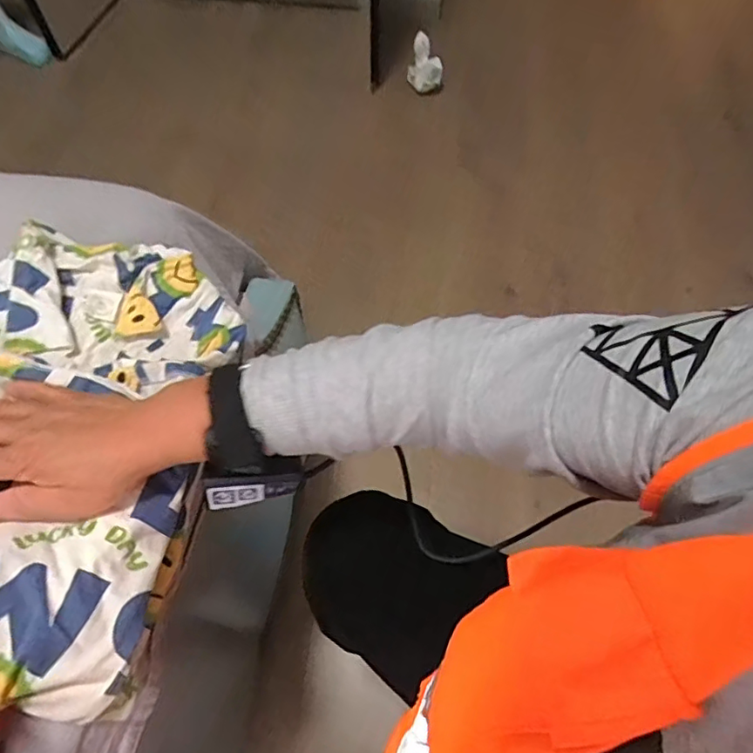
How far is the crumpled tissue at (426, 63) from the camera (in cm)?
153.3
